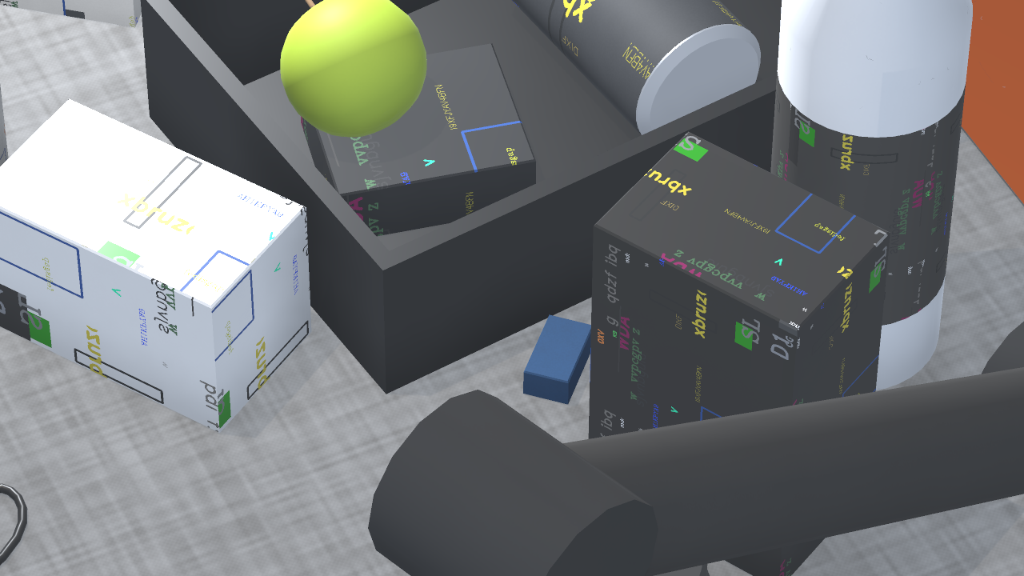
1. How far away does the block at (558, 360) sit from the point where this was shot?
(A) 1.86 m
(B) 0.89 m
(C) 0.42 m
(A) 1.86 m
2. the depth at the box at (434, 150)?
(A) 0.57 m
(B) 1.92 m
(C) 1.05 m
(B) 1.92 m
3. What's the distance to the spot at (247, 338) from the camera position?
(A) 2.76 m
(B) 4.15 m
(C) 1.84 m
(D) 1.22 m
(C) 1.84 m
